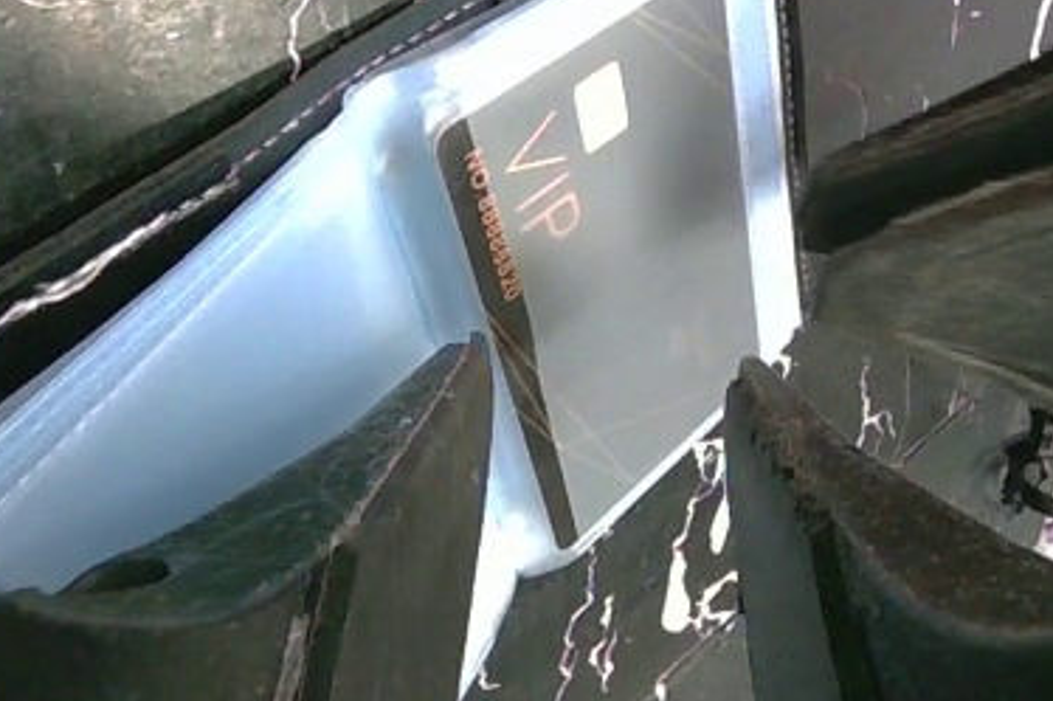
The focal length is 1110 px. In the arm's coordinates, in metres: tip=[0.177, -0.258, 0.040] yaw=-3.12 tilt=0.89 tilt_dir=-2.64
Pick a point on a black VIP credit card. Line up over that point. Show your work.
Black VIP credit card: pixel (623, 246)
Spot straight below the gripper: (527, 336)
Error right in the picture ≈ 0.020 m
Error up in the picture ≈ 0.007 m
Picture right, in the arm's axes = (cos(yaw), sin(yaw)) = (cos(-3.12), sin(-3.12)) = (-1.000, -0.022)
Picture up, in the arm's axes = (-sin(yaw), cos(yaw)) = (0.022, -1.000)
Move = error right × picture right + error up × picture up = 0.020 × (-1.000, -0.022) + 0.007 × (0.022, -1.000) = (-0.020, -0.007) m
Goal = tip + move = (0.177, -0.258) + (-0.020, -0.007) = (0.157, -0.265) m
Length of the move = √((-0.020)² + (-0.007)²) = 0.021 m
Lined up already (within 0.02 m)? 0.021 ≥ 0.02, so no
